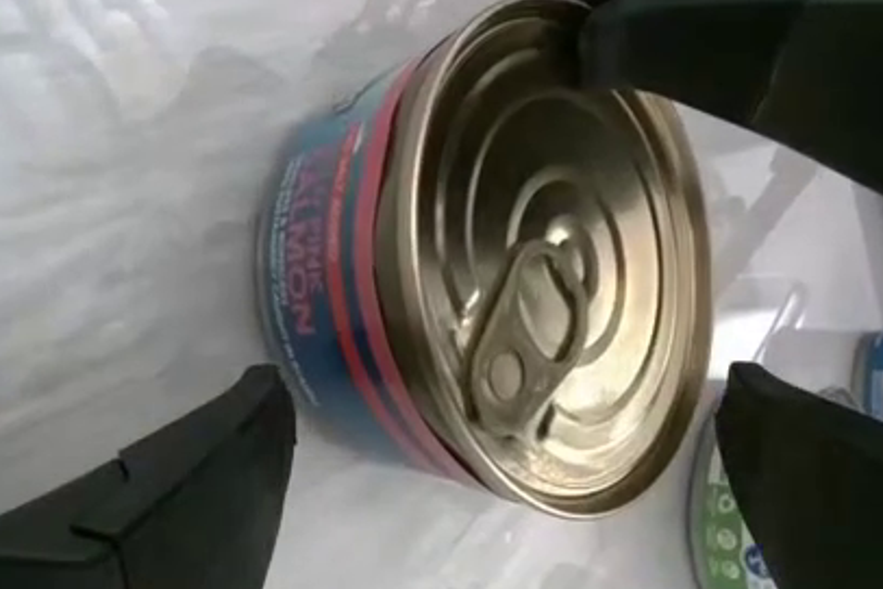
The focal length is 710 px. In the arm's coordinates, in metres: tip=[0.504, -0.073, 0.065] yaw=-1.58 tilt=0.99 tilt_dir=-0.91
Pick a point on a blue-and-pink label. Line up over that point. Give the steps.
Blue-and-pink label: at (325, 327)
Spot straight below the gripper: (504, 403)
Gap right in the picture: about -0.019 m
Gap up in the picture: about 0.012 m
Picture right, in the arm's axes = (cos(yaw), sin(yaw)) = (cos(-1.58), sin(-1.58)) = (-0.009, -1.000)
Picture up, in the arm's axes = (-sin(yaw), cos(yaw)) = (1.000, -0.009)
Move = gap right * picture right + gap up * picture up = -0.019 * (-0.009, -1.000) + 0.012 * (1.000, -0.009) = (0.012, 0.019) m
Goal = tip + move = (0.504, -0.073) + (0.012, 0.019) = (0.516, -0.054) m
Length of the move = sqrt(0.012^2 + 0.019^2) = 0.022 m
Lined up already (within 0.02 m)? 0.022 >= 0.02, so no
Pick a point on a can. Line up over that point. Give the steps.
Can: at (488, 316)
Spot straight below the gripper: (504, 403)
Gap right in the picture: about -0.005 m
Gap up in the picture: about 0.013 m
Picture right, in the arm's axes = (cos(yaw), sin(yaw)) = (cos(-1.58), sin(-1.58)) = (-0.009, -1.000)
Picture up, in the arm's axes = (-sin(yaw), cos(yaw)) = (1.000, -0.009)
Move = gap right * picture right + gap up * picture up = -0.005 * (-0.009, -1.000) + 0.013 * (1.000, -0.009) = (0.013, 0.005) m
Goal = tip + move = (0.504, -0.073) + (0.013, 0.005) = (0.517, -0.068) m
Length of the move = sqrt(0.013^2 + 0.005^2) = 0.014 m
Lined up already (within 0.02 m)? 0.014 < 0.02, so yes
